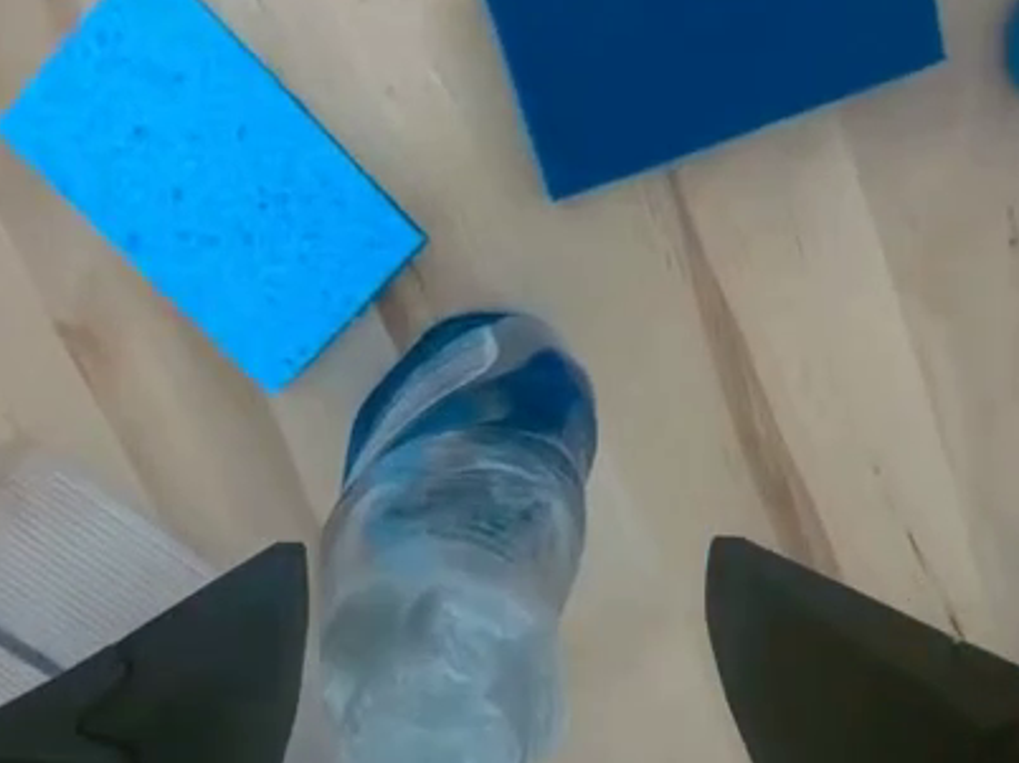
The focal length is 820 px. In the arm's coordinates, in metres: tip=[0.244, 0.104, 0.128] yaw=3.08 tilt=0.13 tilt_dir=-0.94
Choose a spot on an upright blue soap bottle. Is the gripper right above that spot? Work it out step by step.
Upright blue soap bottle: pixel (455, 594)
Where the gripper would land: (513, 572)
Offset right in the picture: about -0.007 m
Offset up in the picture: about 0.001 m
Picture right, in the arm's axes = (cos(yaw), sin(yaw)) = (cos(3.08), sin(3.08)) = (-0.998, 0.062)
Picture up, in the arm's axes = (-sin(yaw), cos(yaw)) = (-0.062, -0.998)
Move = offset right * picture right + offset up * picture up = -0.007 * (-0.998, 0.062) + 0.001 * (-0.062, -0.998) = (0.007, -0.001) m
New position = tip + move = (0.244, 0.104) + (0.007, -0.001) = (0.251, 0.103) m
Distance to move = sqrt(0.007^2 + (-0.001)^2) = 0.007 m
Lined up (within 0.02 m)? 0.007 < 0.02, so yes
